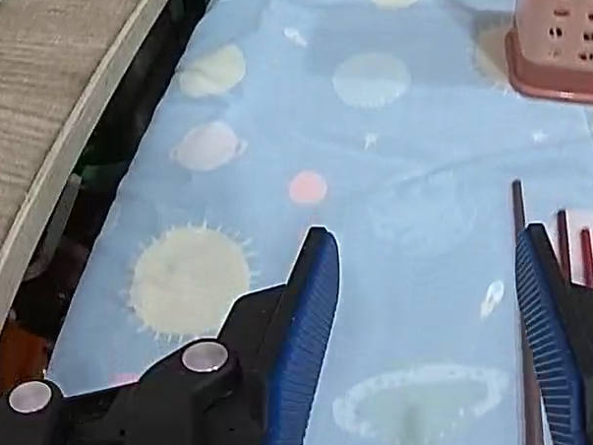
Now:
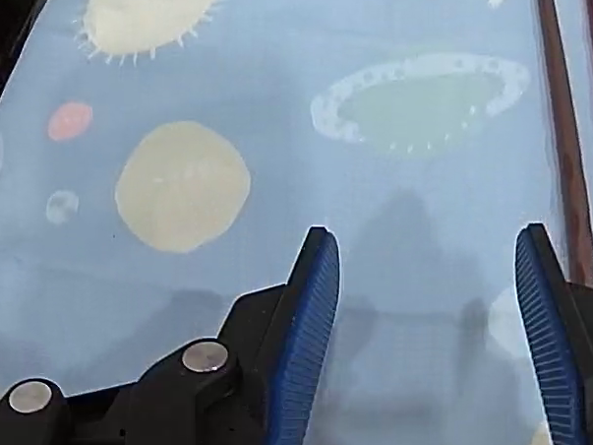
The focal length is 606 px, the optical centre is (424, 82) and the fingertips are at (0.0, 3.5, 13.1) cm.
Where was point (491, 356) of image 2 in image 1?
out of view
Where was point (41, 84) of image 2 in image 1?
[96, 349]
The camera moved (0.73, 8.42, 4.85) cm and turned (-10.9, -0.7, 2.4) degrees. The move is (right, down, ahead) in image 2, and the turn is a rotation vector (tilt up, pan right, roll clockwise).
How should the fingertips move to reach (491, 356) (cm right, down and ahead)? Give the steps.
In image 1: out of view, so can't triangulate
Estimated depth ≈ 15.9 cm
Right of the camera ≈ 1.9 cm
Down from the camera ≈ 7.8 cm
From the fingertips = (right, down, depth) − fingertips = (1.9, 7.8, 15.9) − (0.0, 3.5, 13.1) = (1.9, 4.3, 2.8) cm
Between the fingers? no
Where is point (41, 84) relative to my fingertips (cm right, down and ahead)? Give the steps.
In image 1: (96, 349)
Lens distortion: too large to triangulate
Estimated depth ≈ 21.1 cm
Right of the camera ≈ -15.6 cm
Down from the camera ≈ 0.1 cm
From the fingertips = (right, down, depth) − fingertips = (-15.6, 0.1, 21.1) − (0.0, 3.5, 13.1) = (-15.6, -3.4, 8.0) cm
Between the fingers? no
